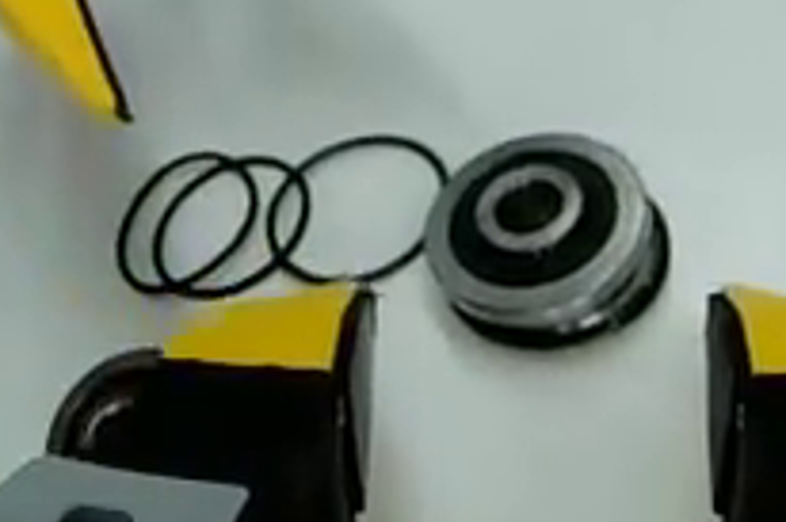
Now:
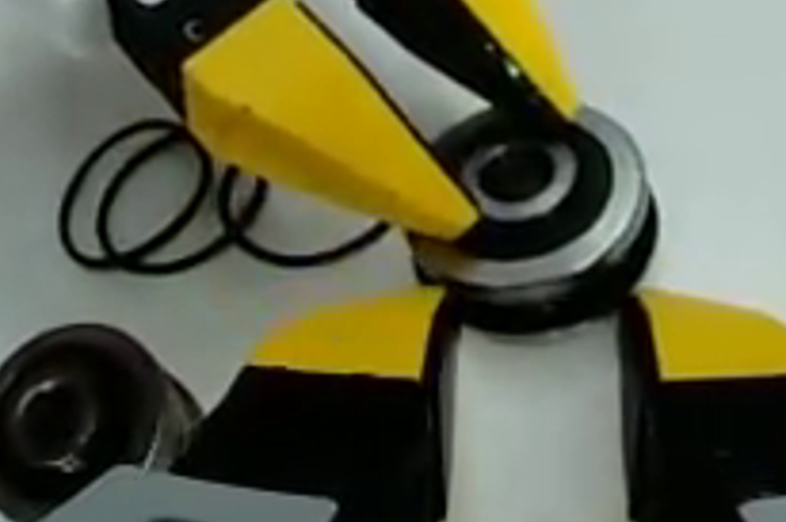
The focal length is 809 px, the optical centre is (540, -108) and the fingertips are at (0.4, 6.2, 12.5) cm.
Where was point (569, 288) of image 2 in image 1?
[583, 309]
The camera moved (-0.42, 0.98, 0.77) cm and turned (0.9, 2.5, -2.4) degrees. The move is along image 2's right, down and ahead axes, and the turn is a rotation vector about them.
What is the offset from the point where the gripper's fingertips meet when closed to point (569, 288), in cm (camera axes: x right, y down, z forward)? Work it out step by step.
In image 1: (583, 309)
Lens distortion: too large to triangulate
Estimated depth ≈ 11.4 cm
Right of the camera ≈ 0.4 cm
Down from the camera ≈ 6.1 cm
From the fingertips = (right, down, depth) - fingertips = (0.4, 6.1, 11.4) - (0.4, 6.2, 12.5) = (0.0, -0.1, -1.1) cm
Would closing now pinch that exact spot? yes
